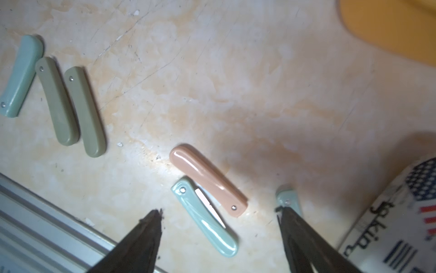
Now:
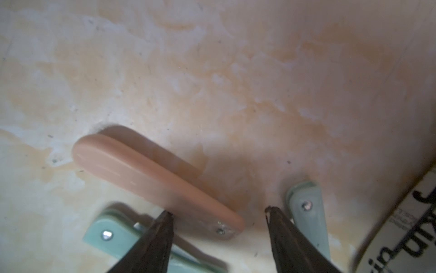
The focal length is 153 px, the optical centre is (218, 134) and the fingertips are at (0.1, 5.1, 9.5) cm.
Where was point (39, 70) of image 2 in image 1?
[160, 117]
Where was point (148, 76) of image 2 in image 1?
[205, 122]
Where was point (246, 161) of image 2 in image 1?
[251, 171]
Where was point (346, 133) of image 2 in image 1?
[315, 160]
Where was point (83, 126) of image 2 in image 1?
[173, 143]
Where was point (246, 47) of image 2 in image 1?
[253, 110]
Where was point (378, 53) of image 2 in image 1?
[331, 115]
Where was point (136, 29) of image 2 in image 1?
[202, 101]
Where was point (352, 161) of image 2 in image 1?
[321, 179]
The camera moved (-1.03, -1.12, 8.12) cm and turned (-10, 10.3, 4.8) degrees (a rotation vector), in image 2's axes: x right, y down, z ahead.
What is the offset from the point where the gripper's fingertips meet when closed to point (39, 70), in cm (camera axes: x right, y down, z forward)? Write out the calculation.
Same point in image 1: (160, 117)
Lens distortion: small
Corrected for the turn = (160, 117) rotated by (10, -10.3, -4.8) degrees = (120, 93)
Shift in x = 120 - 39 = 81 px
Pixels from centre = 120 - 218 = -98 px
Depth = (focal length · move right - pixels from centre · move ahead) / shift = (153 · (-1.03) - (-98) · 8.12) / 81 = (-157.59 - (-795.76)) / 81 = 638.17 / 81 = 7.9 cm
Right of the camera ≈ -9.3 cm
Down from the camera ≈ -3.1 cm
From the fingertips = (right, down, depth) - fingertips = (-9.3, -3.1, 7.9) - (0.1, 5.1, 9.5) = (-9.4, -8.2, -1.6) cm
Is that point where the fingertips would close? no
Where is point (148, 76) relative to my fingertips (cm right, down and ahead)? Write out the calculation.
Same point in image 1: (205, 122)
Lens distortion: small, but non-square pixels can throw off triangulation
Estimated depth ≈ 8.2 cm
Right of the camera ≈ -3.8 cm
Down from the camera ≈ -2.9 cm
From the fingertips = (right, down, depth) - fingertips = (-3.8, -2.9, 8.2) - (0.1, 5.1, 9.5) = (-3.9, -8.0, -1.3) cm
Is that point where the fingertips would close? no
